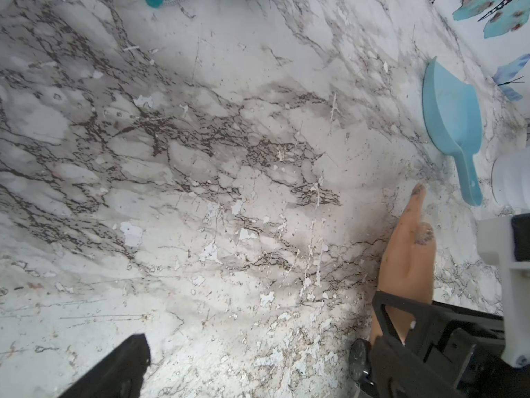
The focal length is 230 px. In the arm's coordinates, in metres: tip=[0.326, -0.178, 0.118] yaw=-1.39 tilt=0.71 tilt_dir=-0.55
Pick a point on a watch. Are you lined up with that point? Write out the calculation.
Watch: pixel (358, 358)
Going straight down, the gripper lands at: (191, 284)
Error right in the picture ≈ 0.172 m
Error up in the picture ≈ -0.090 m
Picture right, in the arm's axes = (cos(yaw), sin(yaw)) = (cos(-1.39), sin(-1.39)) = (0.180, -0.984)
Picture up, in the arm's axes = (-sin(yaw), cos(yaw)) = (0.984, 0.180)
Move = error right · picture right + error up · picture up = 0.172 · (0.180, -0.984) + (-0.090) · (0.984, 0.180) = (-0.058, -0.185) m
Goal = tip + move = (0.326, -0.178) + (-0.058, -0.185) = (0.268, -0.363) m
Length of the move = √((-0.058)² + (-0.185)²) = 0.194 m
Lined up (within 0.02 m)? 0.194 ≥ 0.02, so no
